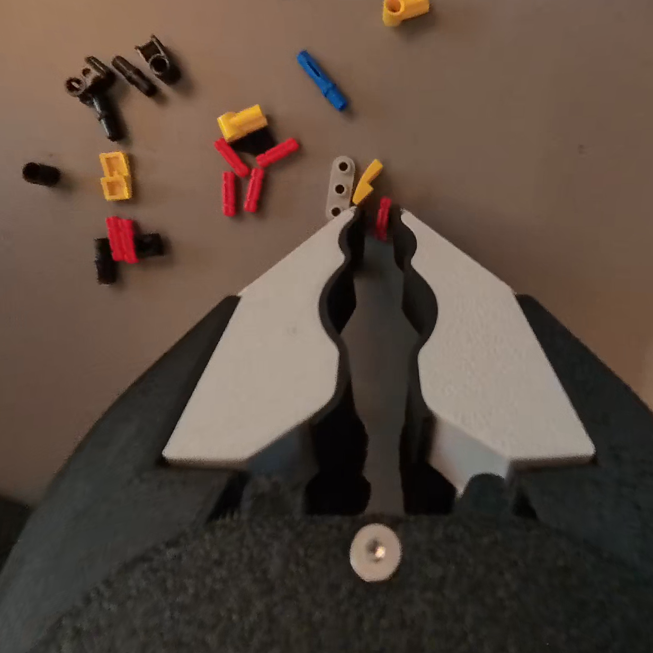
(1) How far is point (x=432, y=215) from where the picture was taken?
Solution: It's 0.146m away.
(2) How far is point (x=185, y=257) from where the picture was taken?
Solution: It's 0.159m away.
(3) How far is point (x=584, y=263) from where the picture was taken?
Solution: It's 0.143m away.
(4) How far is point (x=314, y=112) from where the picture was taken?
Solution: It's 0.145m away.
(5) How far is point (x=241, y=325) from where the picture was taken?
Solution: It's 0.092m away.
(6) How far is point (x=465, y=264) from where the picture was taken?
Solution: It's 0.101m away.
(7) Please give distance of point (x=465, y=264) from point (x=314, y=112).
Solution: About 0.085m apart.
